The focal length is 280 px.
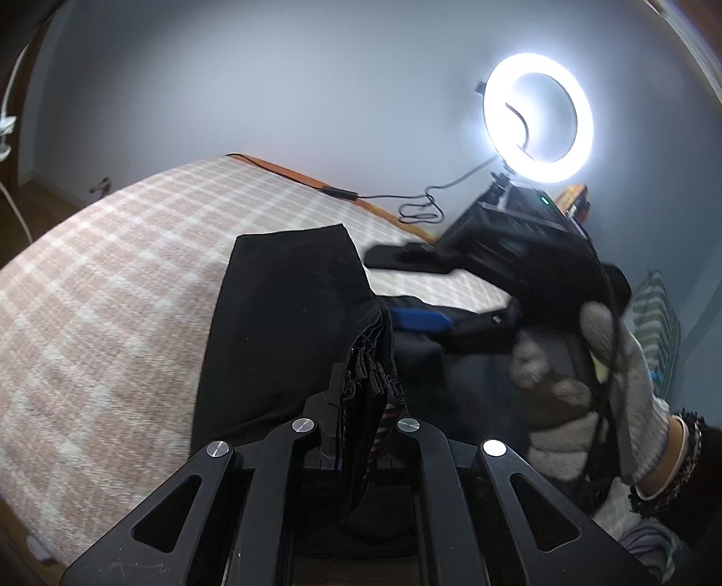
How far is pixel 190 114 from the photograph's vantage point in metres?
0.45

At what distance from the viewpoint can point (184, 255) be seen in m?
0.22

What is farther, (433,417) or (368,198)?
(368,198)

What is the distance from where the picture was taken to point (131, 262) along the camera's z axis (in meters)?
0.18

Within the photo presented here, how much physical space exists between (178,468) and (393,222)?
1.648 feet

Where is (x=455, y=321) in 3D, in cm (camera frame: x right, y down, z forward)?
(8.3, 1.7, 22.0)

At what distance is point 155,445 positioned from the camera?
0.11m

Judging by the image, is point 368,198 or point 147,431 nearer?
point 147,431

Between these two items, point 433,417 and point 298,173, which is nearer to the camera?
point 433,417

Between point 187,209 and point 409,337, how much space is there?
0.919 feet

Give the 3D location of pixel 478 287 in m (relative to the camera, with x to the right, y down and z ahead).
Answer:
(0.231, -0.024, 0.488)

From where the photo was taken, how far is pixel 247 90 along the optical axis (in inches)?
16.79

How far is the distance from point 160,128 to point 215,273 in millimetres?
583

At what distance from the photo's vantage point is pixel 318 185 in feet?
1.67

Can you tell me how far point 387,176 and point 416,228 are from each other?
0.12 meters

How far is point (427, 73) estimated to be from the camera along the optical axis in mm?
390

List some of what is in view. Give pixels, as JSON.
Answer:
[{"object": "ring light", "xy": [538, 110]}, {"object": "checked bed", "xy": [113, 279]}, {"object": "black pants", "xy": [280, 324]}]

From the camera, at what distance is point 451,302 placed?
38.4 cm
